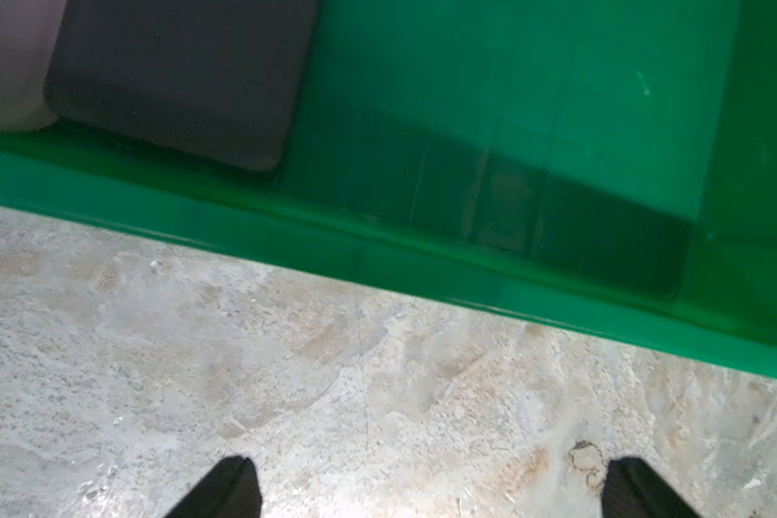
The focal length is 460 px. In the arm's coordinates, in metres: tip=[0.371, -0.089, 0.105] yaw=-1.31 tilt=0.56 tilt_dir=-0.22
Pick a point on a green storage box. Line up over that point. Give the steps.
Green storage box: at (582, 120)
Where the gripper would land: (369, 354)
Gap right in the image ≈ 0.096 m
Gap up in the image ≈ 0.095 m
Image right, in the arm's axes = (cos(yaw), sin(yaw)) = (cos(-1.31), sin(-1.31)) = (0.258, -0.966)
Image up, in the arm's axes = (-sin(yaw), cos(yaw)) = (0.966, 0.258)
Move = gap right · image right + gap up · image up = 0.096 · (0.258, -0.966) + 0.095 · (0.966, 0.258) = (0.117, -0.068) m
Goal = tip + move = (0.371, -0.089) + (0.117, -0.068) = (0.488, -0.157) m
Distance to move = √(0.117² + (-0.068)²) = 0.135 m
Lined up before the move (within 0.02 m)? 0.135 ≥ 0.02, so no
